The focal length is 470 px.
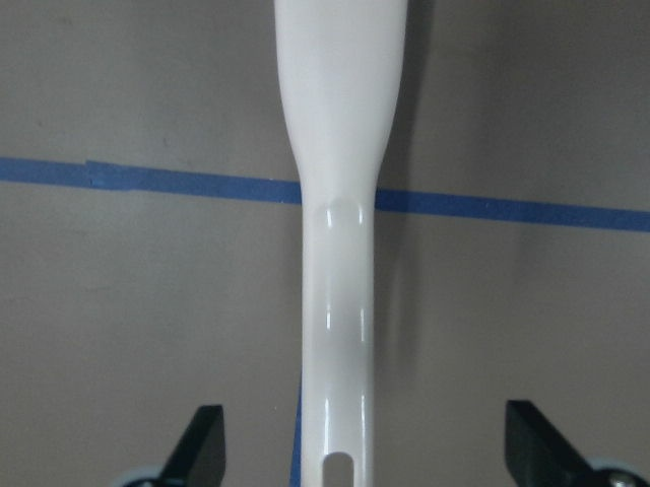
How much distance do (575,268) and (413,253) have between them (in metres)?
0.080

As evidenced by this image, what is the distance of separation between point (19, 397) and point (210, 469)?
15.3cm

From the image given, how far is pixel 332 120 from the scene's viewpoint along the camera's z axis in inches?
5.60

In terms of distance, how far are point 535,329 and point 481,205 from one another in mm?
73

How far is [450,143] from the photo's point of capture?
0.200 meters

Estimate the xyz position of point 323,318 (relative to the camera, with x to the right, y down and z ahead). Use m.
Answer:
(-0.002, 0.025, 0.152)

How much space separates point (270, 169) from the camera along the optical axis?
19.8cm

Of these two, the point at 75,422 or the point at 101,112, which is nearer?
the point at 101,112

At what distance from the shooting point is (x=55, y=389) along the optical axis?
0.740 ft

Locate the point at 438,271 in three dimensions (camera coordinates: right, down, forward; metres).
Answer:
(0.050, 0.015, 0.220)

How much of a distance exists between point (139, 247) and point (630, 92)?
8.69 inches

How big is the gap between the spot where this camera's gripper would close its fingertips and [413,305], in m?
0.077

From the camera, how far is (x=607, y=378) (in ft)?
0.814

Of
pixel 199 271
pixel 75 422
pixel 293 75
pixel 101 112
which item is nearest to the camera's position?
pixel 293 75

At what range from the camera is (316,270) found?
151mm

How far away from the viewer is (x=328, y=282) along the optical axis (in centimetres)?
15.1

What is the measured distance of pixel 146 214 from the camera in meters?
0.201

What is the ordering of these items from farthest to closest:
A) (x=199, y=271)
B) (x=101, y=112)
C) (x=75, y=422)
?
(x=75, y=422), (x=199, y=271), (x=101, y=112)

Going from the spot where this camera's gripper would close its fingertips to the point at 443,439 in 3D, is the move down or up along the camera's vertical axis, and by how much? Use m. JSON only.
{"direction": "down", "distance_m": 0.048}

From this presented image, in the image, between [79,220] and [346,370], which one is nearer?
[346,370]

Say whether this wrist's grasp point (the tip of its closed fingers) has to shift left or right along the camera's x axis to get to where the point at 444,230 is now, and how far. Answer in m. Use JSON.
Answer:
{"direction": "right", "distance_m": 0.041}

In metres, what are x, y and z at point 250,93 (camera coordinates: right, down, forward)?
(-0.032, -0.058, 0.187)

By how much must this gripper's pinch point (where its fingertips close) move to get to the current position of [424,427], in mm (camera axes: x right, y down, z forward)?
(39, 40, 90)

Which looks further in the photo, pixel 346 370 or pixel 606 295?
pixel 606 295

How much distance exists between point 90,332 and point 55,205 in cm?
6.1

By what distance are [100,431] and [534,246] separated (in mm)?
232

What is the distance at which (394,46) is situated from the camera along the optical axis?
141mm
